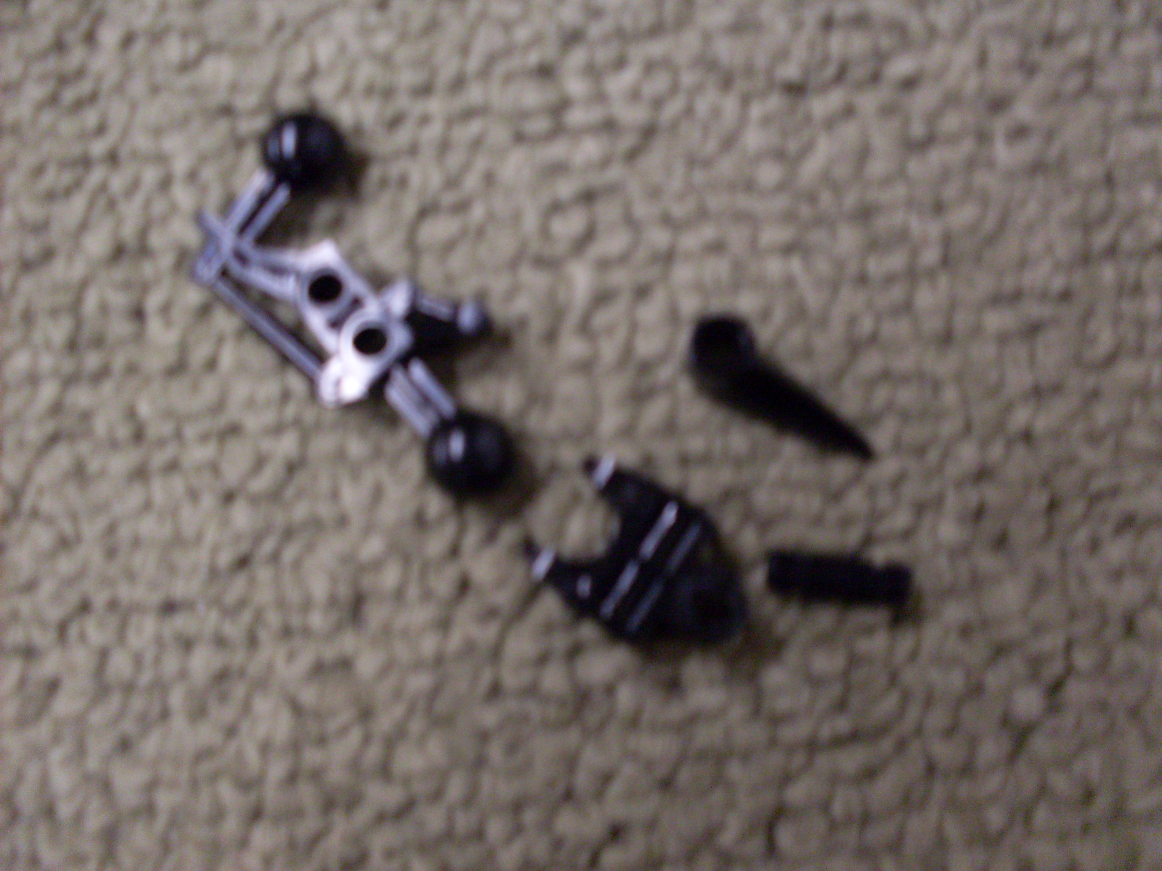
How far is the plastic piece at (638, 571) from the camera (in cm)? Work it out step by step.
Opposite edges: (527, 539), (706, 643)
True span ≈ 2.3 cm
Span in pixels = √((706 − 527)² + (643 − 539)²) = 207 px
Focal length ≈ 1270 px
Depth = focal length × true span / span in pixels = 1270 × 2.3 / 207 = 14.1 cm
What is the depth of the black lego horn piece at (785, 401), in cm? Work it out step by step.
Opposite edges: (716, 315), (865, 458)
True span ≈ 2.4 cm
Span in pixels = √((865 − 716)² + (458 − 315)²) = 207 px
Depth = focal length × true span / span in pixels = 1270 × 2.4 / 207 = 14.7 cm
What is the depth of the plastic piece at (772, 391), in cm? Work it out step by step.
Opposite edges: (718, 314), (865, 458)
True span ≈ 2.4 cm
Span in pixels = √((865 − 718)² + (458 − 314)²) = 206 px
Depth = focal length × true span / span in pixels = 1270 × 2.4 / 206 = 14.8 cm
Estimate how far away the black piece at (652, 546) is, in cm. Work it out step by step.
Opposite edges: (584, 469), (741, 586)
True span ≈ 2.2 cm
Span in pixels = √((741 − 584)² + (586 − 469)²) = 196 px
Depth = focal length × true span / span in pixels = 1270 × 2.2 / 196 = 14.3 cm
